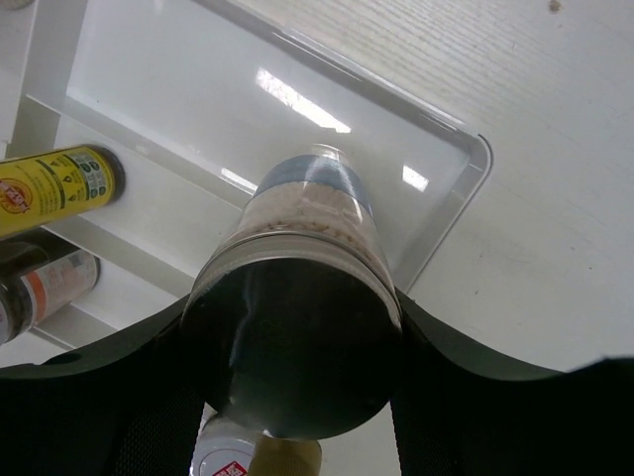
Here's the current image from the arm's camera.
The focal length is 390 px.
the white ribbed rectangular tray at <477, 157> depth estimate: 24.1 cm
sensor-to-spot at <49, 326> distance: 29.5 cm
distance from camera to the spot at <268, 219>: 11.3 cm
the spot at <509, 246> distance from lens: 26.2 cm
viewer distance to the spot at <16, 70>: 26.4 cm
the spot at <63, 458> camera distance: 6.1 cm
